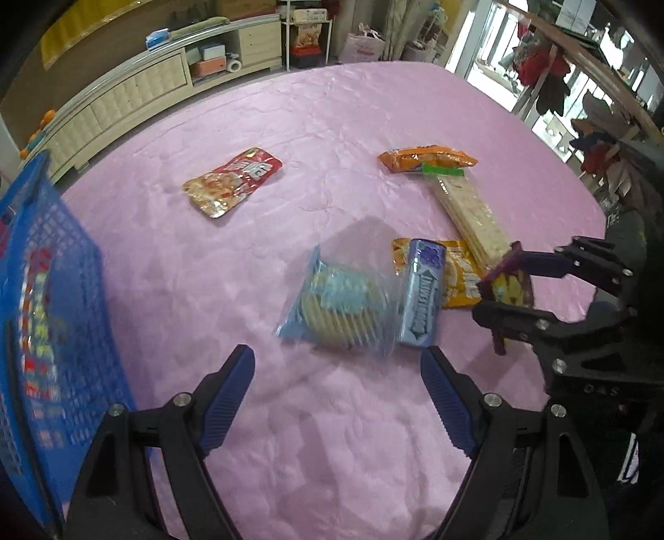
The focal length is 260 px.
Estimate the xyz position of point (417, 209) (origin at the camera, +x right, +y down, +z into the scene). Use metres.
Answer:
(0.079, -0.065, 0.227)

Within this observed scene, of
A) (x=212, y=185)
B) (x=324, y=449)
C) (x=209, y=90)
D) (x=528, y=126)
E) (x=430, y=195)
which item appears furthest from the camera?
(x=209, y=90)

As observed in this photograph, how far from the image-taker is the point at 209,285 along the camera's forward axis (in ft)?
0.584

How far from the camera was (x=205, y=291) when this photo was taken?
17.5cm

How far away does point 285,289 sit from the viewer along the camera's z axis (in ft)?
0.600

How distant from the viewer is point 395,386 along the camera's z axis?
0.162 metres

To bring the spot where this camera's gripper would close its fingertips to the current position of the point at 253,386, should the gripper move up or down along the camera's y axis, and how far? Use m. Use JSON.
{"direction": "down", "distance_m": 0.038}

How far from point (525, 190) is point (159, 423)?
16.62 inches

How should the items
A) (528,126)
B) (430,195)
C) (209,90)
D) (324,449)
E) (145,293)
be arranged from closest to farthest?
(324,449) < (145,293) < (430,195) < (528,126) < (209,90)

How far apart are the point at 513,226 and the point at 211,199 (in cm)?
32.0

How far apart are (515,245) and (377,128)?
0.217 meters

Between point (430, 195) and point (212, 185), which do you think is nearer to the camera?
point (212, 185)

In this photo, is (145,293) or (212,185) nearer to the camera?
(145,293)

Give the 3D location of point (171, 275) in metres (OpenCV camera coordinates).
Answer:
(-0.133, -0.002, 0.177)

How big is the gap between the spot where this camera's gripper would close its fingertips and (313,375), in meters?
0.045

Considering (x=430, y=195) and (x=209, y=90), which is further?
(x=209, y=90)

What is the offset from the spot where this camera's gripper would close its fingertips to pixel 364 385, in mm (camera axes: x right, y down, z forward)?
(20, 38, 30)

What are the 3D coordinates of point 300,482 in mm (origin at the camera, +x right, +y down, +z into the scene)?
(-23, 137, 128)

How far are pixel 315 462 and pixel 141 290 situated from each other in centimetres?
18.9

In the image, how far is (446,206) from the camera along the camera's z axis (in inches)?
9.09

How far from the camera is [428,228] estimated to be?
8.63 inches

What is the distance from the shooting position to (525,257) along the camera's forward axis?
15.4cm

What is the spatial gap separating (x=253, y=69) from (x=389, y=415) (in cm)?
169.3

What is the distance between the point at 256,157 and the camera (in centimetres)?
23.1

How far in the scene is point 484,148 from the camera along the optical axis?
293 mm

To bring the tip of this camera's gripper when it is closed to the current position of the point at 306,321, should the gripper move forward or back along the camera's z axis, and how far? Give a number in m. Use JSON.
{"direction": "forward", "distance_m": 0.038}
